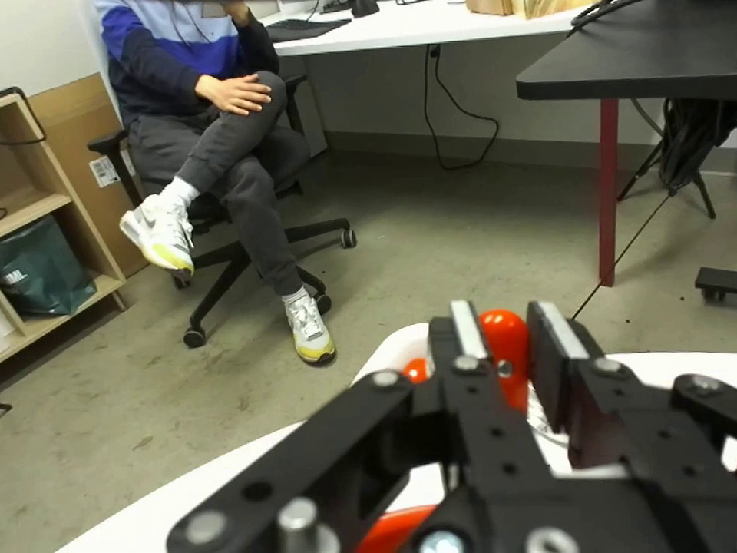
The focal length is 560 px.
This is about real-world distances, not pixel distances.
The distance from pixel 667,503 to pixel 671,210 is 2.13 metres.
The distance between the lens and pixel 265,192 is 1.55 metres.
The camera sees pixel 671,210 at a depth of 1.93 metres.
